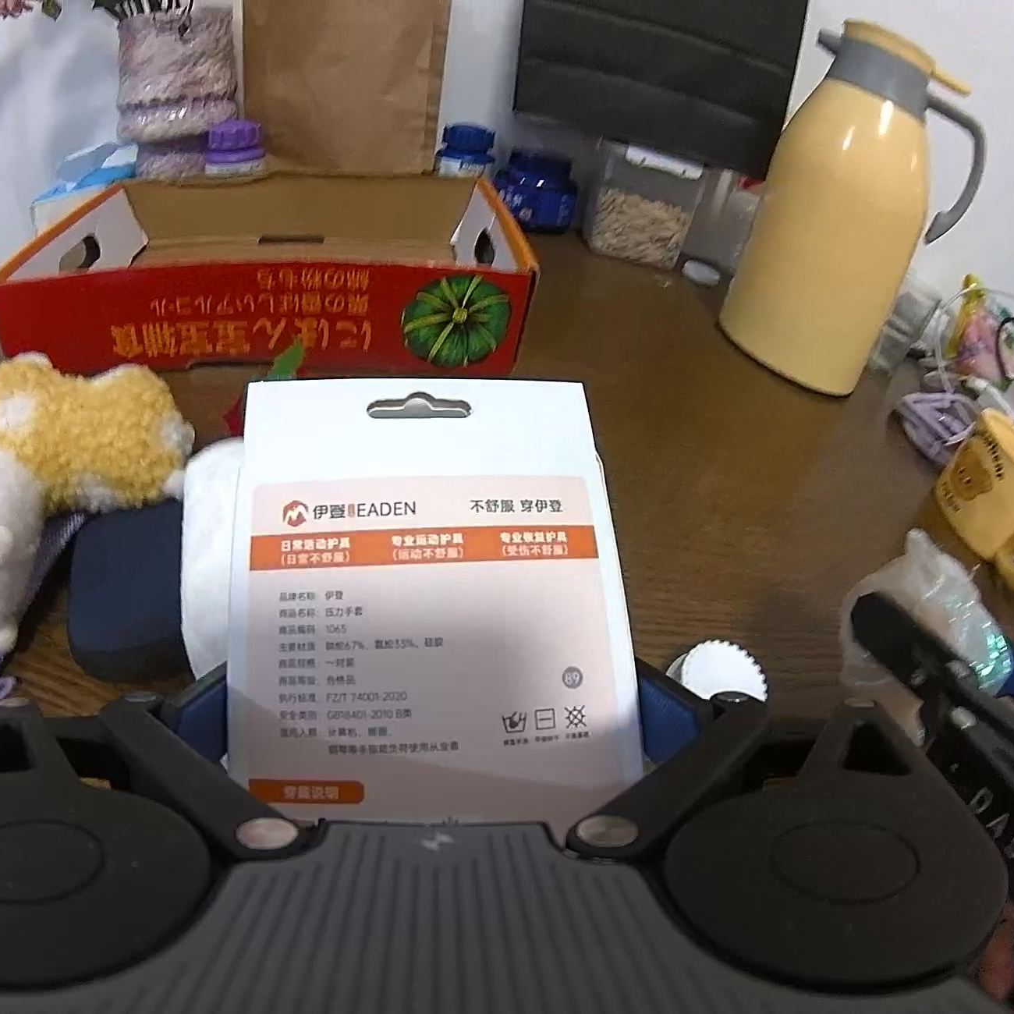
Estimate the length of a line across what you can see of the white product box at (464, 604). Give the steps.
Real span ≈ 9.0 cm
Edges: (230, 604), (626, 604)
Apparent span = 626 - 230 = 396 px
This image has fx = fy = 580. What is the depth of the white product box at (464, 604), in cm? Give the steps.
Distance = focal length × real span / apparent span = 580 × 9.0 / 396 = 13.2 cm
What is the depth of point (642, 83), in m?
0.392
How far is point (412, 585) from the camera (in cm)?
12.6
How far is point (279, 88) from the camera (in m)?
0.459
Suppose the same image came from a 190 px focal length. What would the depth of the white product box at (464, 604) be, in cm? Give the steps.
Distance = focal length × real span / apparent span = 190 × 9.0 / 396 = 4.3 cm
